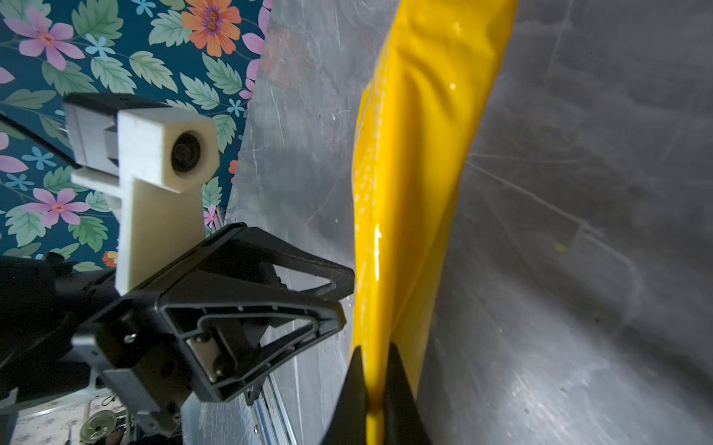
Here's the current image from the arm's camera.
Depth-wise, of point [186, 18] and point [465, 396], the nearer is point [465, 396].
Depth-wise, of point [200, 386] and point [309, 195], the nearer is point [200, 386].
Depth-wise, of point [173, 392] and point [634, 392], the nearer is point [634, 392].
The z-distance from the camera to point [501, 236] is 13.9 cm.
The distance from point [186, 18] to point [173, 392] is 56.3 cm.
